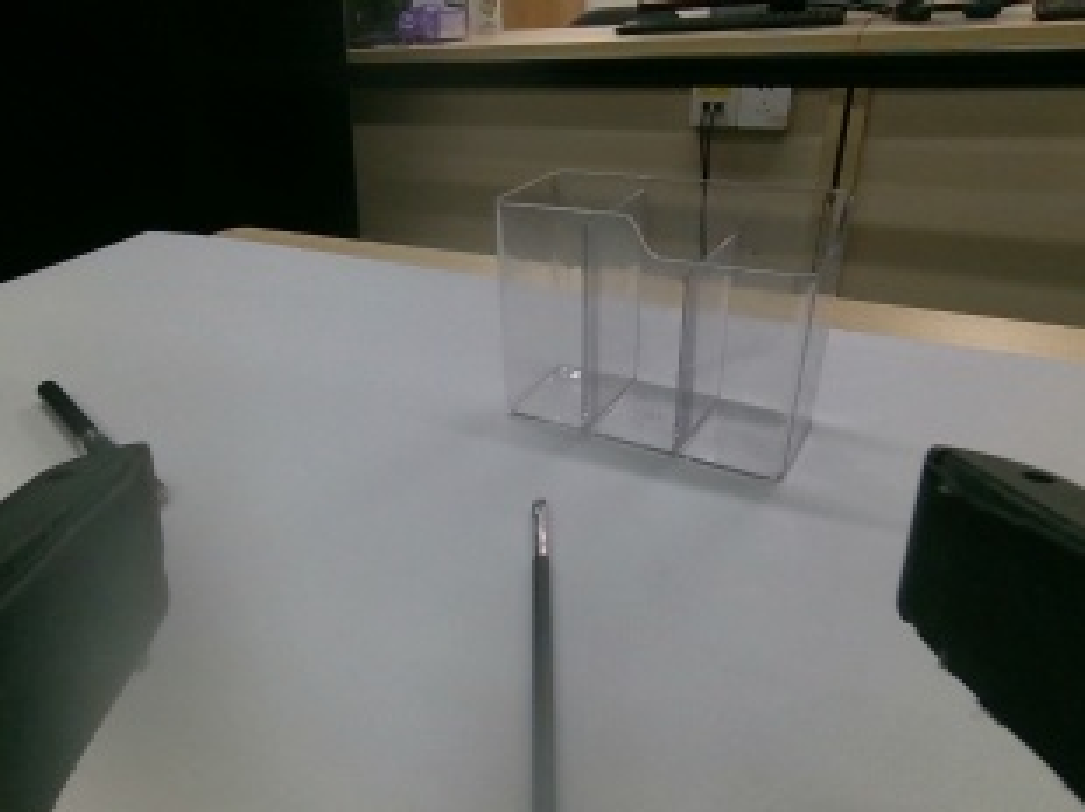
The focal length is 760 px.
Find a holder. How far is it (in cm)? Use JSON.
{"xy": [670, 271], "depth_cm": 28.0}
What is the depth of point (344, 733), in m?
0.210
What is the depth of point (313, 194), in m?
1.475
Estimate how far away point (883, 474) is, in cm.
29.4
